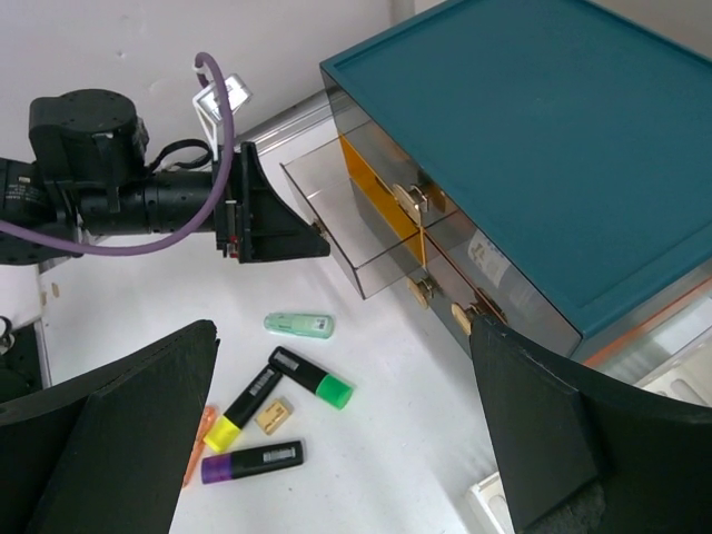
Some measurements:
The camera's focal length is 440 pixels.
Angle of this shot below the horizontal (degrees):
56
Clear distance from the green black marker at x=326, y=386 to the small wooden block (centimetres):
2.6
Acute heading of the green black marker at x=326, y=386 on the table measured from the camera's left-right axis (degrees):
34
